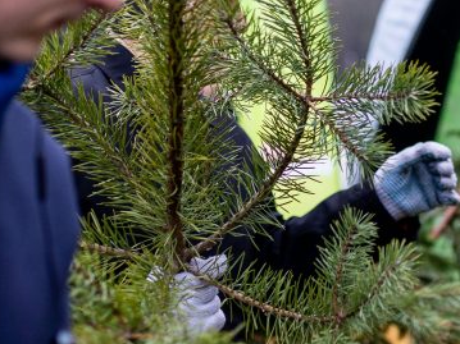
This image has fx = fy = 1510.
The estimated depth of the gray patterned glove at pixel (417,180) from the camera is 1.85 m.
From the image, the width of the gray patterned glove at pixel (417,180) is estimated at 0.10 m.
